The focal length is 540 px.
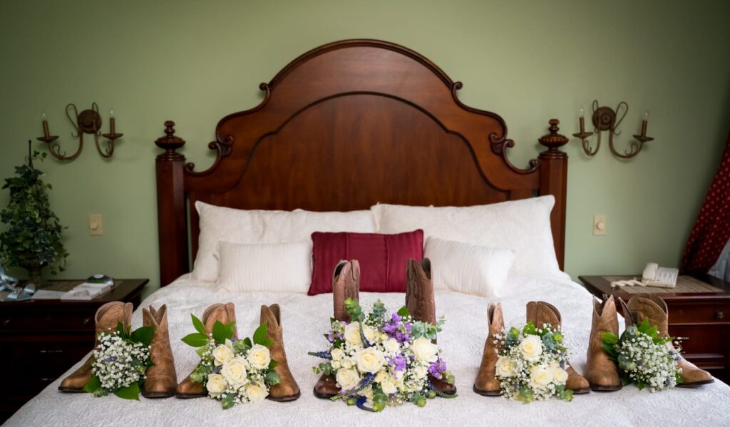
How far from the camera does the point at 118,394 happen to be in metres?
1.42

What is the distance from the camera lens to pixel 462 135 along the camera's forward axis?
285cm

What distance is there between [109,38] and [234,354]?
7.06 ft

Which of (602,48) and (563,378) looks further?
(602,48)

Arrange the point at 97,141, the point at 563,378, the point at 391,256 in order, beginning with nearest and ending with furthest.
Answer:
the point at 563,378
the point at 391,256
the point at 97,141

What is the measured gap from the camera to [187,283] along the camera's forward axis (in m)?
2.54

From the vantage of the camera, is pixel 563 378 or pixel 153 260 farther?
pixel 153 260

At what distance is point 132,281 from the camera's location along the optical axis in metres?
2.84

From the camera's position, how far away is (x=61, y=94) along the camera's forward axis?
2834 mm

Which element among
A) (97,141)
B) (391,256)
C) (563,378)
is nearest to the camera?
(563,378)

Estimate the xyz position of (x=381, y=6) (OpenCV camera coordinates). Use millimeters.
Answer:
(84, -1084, 2838)

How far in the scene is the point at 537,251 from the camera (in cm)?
259

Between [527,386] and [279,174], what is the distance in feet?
5.97

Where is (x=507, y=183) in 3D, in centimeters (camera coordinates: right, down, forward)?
(76, -16, 288)

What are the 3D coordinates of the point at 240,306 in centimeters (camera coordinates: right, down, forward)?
(-50, 37, 217)

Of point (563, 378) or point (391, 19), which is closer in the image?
point (563, 378)

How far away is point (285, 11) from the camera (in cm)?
284

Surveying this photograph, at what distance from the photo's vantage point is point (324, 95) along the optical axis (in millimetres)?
2824

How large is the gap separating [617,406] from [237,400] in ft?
3.13

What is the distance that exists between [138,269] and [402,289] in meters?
1.50

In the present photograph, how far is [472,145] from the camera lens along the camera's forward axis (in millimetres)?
2852

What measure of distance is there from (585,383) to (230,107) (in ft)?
7.17

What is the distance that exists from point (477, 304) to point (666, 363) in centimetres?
83
